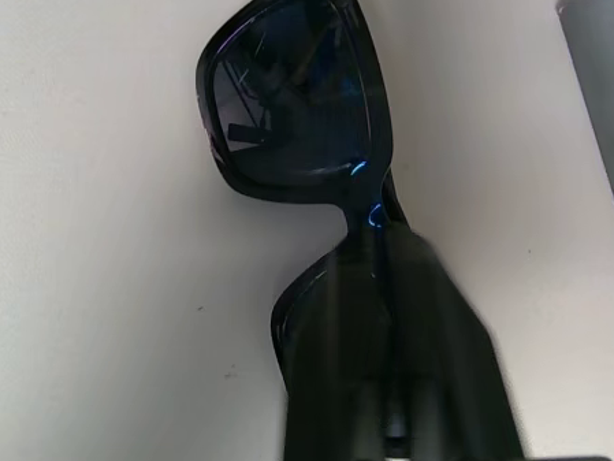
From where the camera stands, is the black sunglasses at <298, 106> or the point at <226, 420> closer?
The black sunglasses at <298, 106>.
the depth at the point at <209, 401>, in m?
0.157 meters.
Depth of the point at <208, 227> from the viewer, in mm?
159 millimeters.
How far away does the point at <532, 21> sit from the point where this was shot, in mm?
169 millimeters.
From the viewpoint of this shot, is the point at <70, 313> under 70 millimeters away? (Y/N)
N.
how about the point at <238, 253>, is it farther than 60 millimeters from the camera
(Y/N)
Y.
